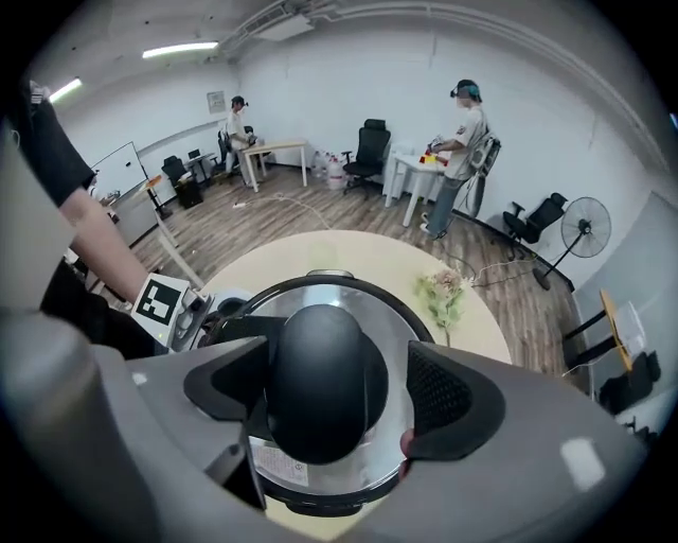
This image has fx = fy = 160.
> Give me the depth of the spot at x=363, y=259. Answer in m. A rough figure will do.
Approx. 0.55 metres
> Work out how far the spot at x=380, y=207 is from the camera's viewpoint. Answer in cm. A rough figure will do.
Approx. 239 centimetres
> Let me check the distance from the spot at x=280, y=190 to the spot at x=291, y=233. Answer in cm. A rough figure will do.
Approx. 148 centimetres
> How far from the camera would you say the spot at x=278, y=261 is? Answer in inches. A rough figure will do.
Approx. 21 inches
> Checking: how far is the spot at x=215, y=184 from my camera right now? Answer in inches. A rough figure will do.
Approx. 133 inches
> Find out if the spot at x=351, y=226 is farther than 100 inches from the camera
No
